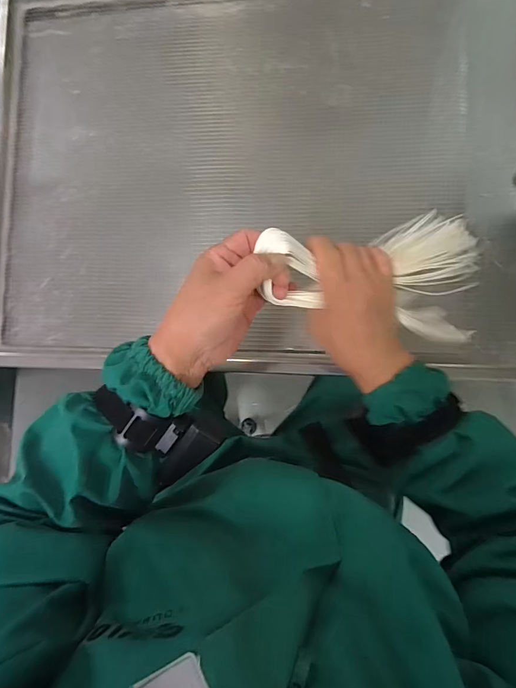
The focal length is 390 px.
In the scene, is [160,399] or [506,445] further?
[506,445]

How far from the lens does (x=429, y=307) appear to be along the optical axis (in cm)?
48.3

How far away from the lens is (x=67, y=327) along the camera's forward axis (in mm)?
592

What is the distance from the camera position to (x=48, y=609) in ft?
0.744

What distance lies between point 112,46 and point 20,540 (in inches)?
27.50

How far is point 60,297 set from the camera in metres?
0.600

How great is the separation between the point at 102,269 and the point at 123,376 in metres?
0.357

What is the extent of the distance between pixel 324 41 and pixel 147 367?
56.8 cm

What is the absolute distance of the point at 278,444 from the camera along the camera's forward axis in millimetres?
552

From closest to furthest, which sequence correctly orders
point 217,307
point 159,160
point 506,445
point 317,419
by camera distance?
point 217,307
point 506,445
point 317,419
point 159,160

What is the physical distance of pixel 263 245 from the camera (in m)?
0.337

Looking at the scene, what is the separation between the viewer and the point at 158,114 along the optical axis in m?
0.619

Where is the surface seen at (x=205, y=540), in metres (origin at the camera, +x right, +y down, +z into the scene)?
(-0.039, 0.146, 0.288)

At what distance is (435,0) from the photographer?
0.569 metres

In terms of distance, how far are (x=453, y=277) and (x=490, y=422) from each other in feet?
0.465

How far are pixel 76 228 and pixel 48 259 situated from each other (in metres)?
0.065

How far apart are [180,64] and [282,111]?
17.6 centimetres

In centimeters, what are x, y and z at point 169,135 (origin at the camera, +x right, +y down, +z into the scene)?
(-13.7, -32.2, 61.8)

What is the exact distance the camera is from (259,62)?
0.609 metres

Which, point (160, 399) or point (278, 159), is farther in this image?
point (278, 159)

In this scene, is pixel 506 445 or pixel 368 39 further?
pixel 368 39

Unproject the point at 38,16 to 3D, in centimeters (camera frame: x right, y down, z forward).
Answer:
(-34.8, -51.6, 63.4)

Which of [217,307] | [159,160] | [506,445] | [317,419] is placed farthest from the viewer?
[159,160]
